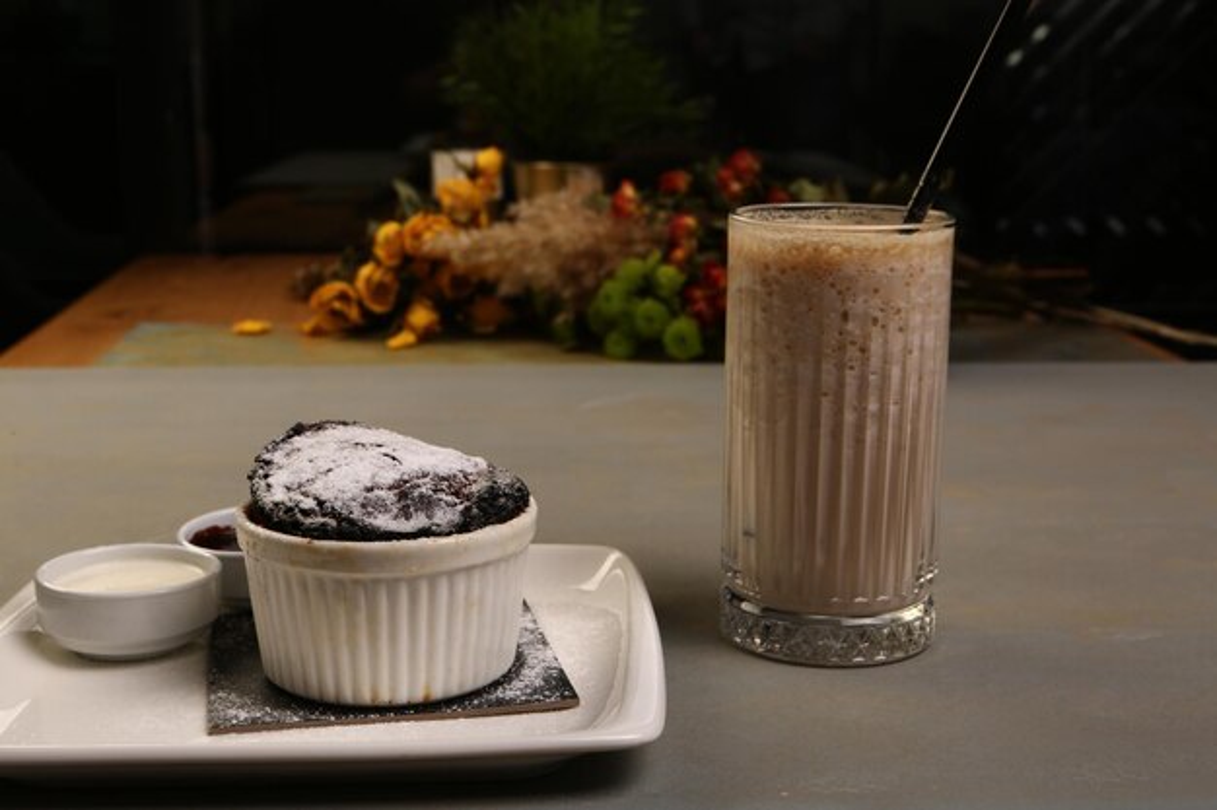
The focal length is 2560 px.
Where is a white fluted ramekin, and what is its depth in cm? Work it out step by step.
Pixel: (385, 612)
Opposite edges: (253, 616), (518, 608)
Span in pixels = sqrt((518 - 253)**2 + (616 - 608)**2) = 265 px
True span ~ 8.3 cm
Depth = focal length * true span / span in pixels = 2560 * 8.3 / 265 = 80.2 cm
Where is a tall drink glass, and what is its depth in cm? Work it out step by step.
Pixel: (834, 430)
Opposite edges: (827, 663), (838, 204)
Span in pixels = sqrt((838 - 827)**2 + (663 - 204)**2) = 459 px
True span ~ 15.4 cm
Depth = focal length * true span / span in pixels = 2560 * 15.4 / 459 = 85.9 cm
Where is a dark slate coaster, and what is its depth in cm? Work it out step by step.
Pixel: (286, 709)
Opposite edges: (208, 690), (570, 686)
Span in pixels = sqrt((570 - 208)**2 + (690 - 686)**2) = 362 px
True span ~ 11.5 cm
Depth = focal length * true span / span in pixels = 2560 * 11.5 / 362 = 81.3 cm
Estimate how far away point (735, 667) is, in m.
0.864
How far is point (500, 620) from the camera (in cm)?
82.3
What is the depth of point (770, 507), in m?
0.868
